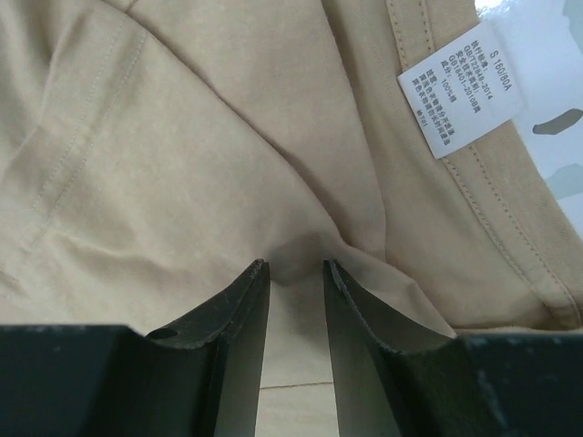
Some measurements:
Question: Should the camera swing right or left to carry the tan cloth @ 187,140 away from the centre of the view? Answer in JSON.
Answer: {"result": "right"}

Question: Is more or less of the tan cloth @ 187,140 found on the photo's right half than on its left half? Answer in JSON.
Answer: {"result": "less"}

